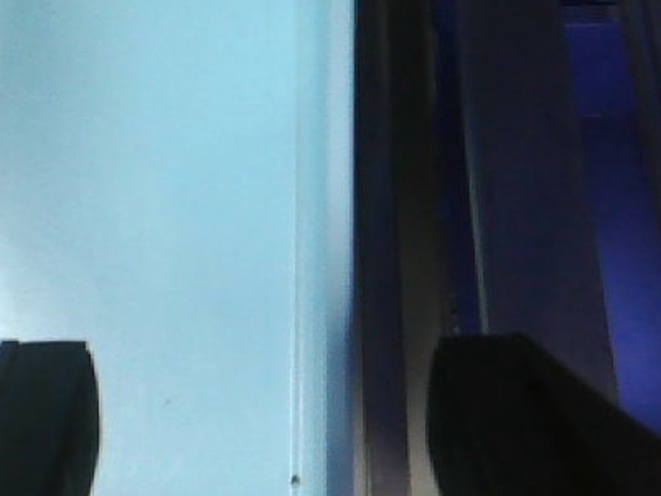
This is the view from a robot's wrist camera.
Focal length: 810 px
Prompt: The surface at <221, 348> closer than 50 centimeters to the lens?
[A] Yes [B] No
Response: A

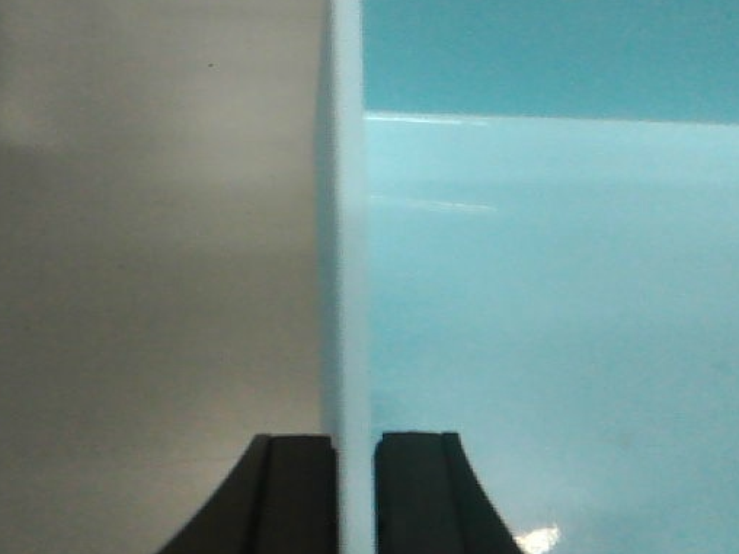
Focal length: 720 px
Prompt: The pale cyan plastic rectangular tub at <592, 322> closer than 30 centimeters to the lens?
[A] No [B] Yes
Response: B

